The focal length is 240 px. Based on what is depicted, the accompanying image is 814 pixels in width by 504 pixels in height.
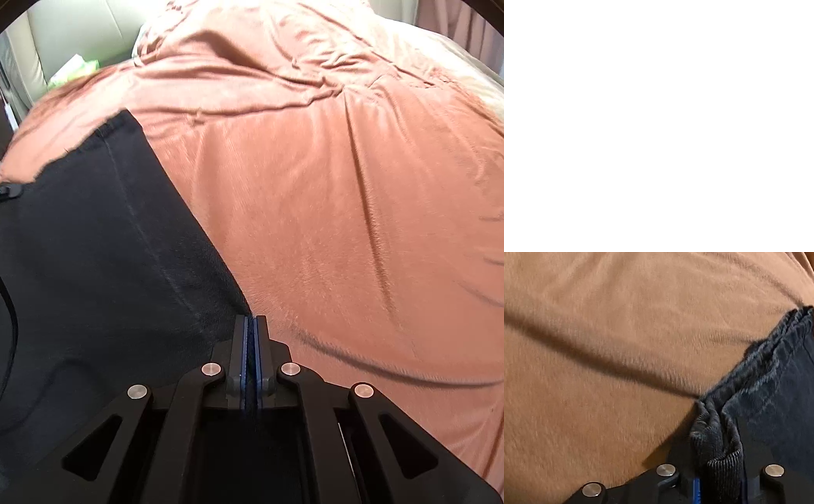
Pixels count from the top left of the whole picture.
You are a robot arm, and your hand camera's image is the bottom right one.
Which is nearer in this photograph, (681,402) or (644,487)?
(644,487)

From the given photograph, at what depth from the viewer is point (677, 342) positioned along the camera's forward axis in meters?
0.131

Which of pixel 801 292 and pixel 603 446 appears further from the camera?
pixel 801 292

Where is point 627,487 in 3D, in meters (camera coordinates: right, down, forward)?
(-0.013, 0.038, 0.079)

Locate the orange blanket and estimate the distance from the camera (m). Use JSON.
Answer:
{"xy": [597, 264], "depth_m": 0.118}

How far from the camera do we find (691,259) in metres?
0.166

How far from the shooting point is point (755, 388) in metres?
0.147

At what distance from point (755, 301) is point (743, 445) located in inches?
5.89

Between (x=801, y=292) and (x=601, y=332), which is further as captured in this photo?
(x=801, y=292)

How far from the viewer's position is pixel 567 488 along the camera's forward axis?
0.077 m

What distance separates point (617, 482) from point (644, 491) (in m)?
0.019

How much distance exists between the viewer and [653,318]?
0.421 feet

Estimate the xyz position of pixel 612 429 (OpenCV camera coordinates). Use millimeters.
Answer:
(-19, 21, 95)

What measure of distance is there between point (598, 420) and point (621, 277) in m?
0.078

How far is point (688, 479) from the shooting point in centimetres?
8.0

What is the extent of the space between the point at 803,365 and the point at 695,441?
150mm

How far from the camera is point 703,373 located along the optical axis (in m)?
0.133

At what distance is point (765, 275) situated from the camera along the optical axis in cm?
21.6

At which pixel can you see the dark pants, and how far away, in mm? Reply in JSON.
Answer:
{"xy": [794, 402], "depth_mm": 165}
